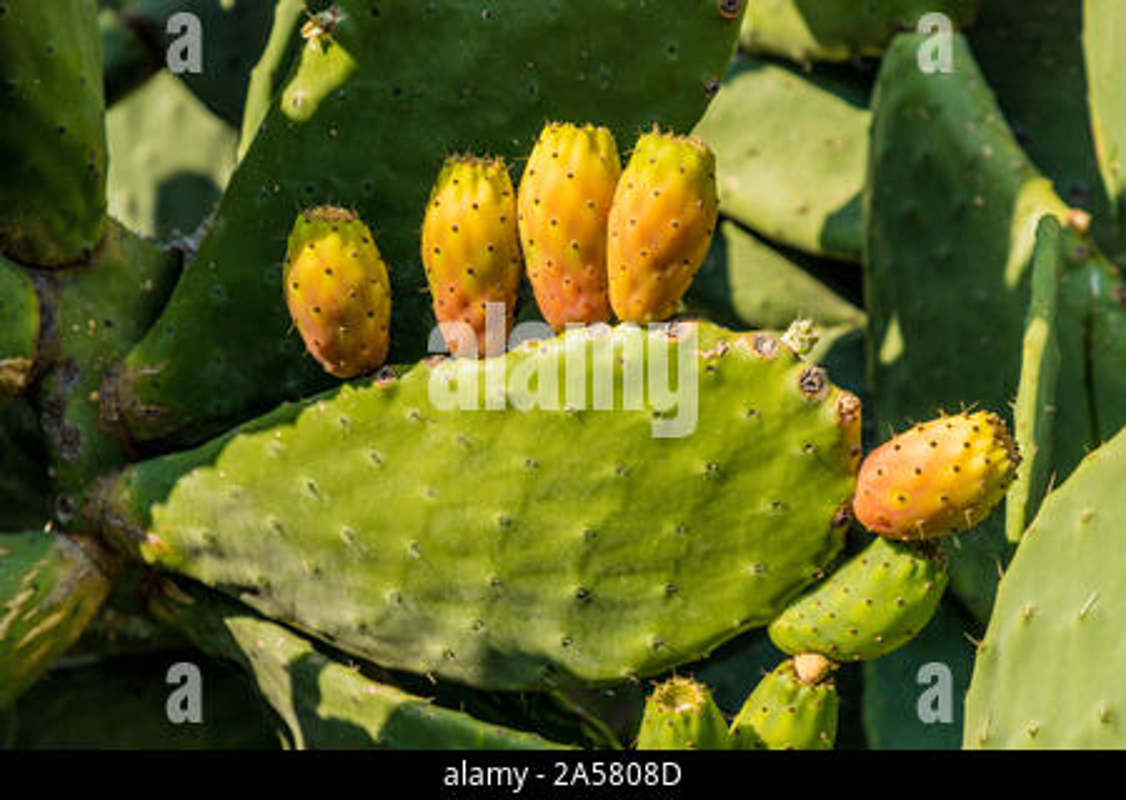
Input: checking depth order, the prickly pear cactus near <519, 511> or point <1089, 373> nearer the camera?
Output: prickly pear cactus near <519, 511>
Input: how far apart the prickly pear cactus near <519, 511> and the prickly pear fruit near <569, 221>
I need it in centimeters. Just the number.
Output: 12.3
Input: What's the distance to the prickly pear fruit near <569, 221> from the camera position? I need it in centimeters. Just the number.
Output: 89.6
